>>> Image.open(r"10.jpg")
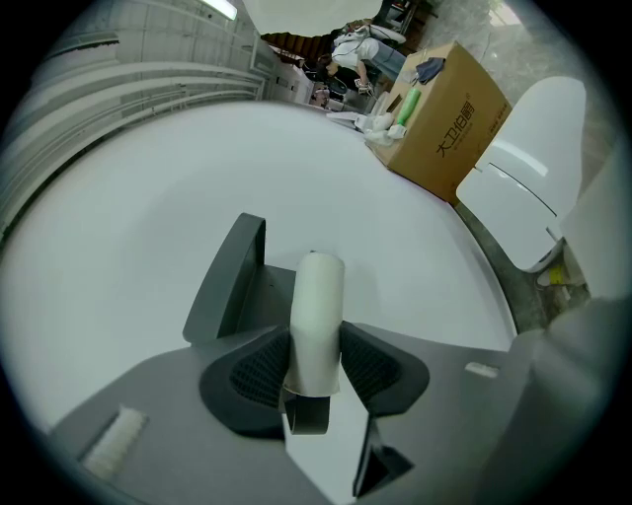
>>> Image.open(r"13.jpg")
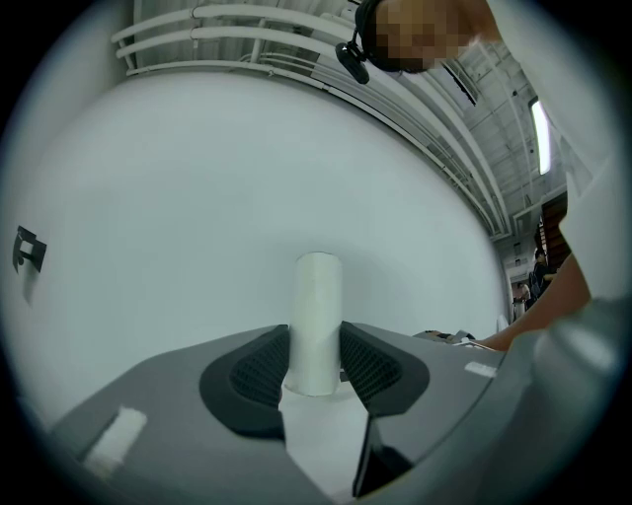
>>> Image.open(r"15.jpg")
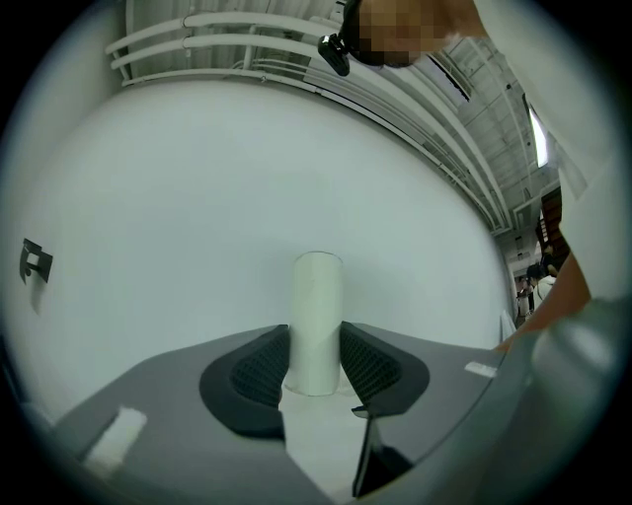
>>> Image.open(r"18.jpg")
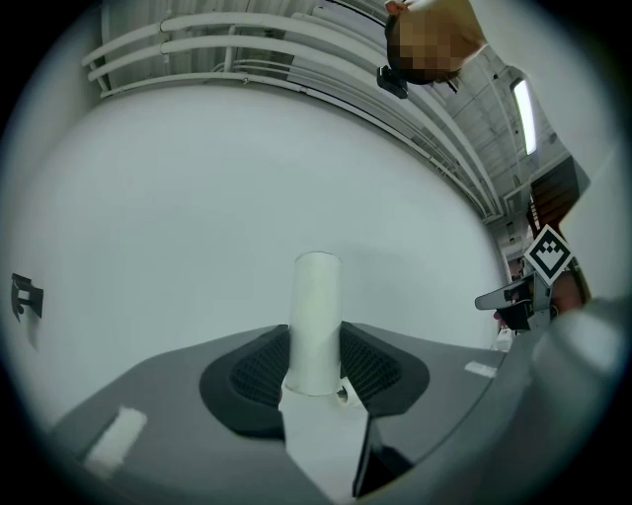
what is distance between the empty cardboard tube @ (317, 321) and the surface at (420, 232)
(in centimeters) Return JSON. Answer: {"value_cm": 76.9}
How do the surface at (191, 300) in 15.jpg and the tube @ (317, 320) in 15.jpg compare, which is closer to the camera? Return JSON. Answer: {"value": "tube @ (317, 320) in 15.jpg"}
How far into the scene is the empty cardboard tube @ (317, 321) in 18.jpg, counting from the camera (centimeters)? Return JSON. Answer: {"value_cm": 10.5}
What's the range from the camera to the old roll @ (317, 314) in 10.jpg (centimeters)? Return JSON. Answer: {"value_cm": 10.6}
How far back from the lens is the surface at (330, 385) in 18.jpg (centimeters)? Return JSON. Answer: {"value_cm": 9.3}
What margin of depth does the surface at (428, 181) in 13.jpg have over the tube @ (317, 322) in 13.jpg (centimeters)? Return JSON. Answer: {"value_cm": 80.6}
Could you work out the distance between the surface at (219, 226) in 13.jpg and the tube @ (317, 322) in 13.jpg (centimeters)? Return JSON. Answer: {"value_cm": 31.5}
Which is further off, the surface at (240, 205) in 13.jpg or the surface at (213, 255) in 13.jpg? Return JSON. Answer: {"value": "surface at (240, 205) in 13.jpg"}
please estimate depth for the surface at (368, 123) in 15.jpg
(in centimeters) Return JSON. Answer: {"value_cm": 100.8}
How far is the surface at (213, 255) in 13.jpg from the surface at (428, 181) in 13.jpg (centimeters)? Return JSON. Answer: {"value_cm": 132.6}
